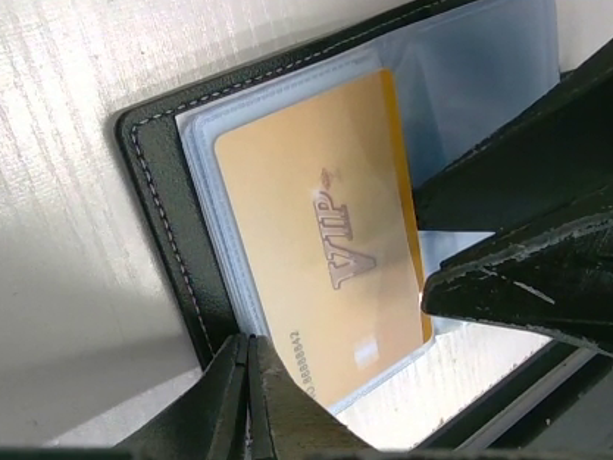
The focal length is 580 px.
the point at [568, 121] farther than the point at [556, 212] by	23 mm
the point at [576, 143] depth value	158 mm
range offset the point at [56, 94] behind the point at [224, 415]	26 mm
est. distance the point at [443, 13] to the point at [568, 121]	47 mm
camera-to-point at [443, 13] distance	174 mm
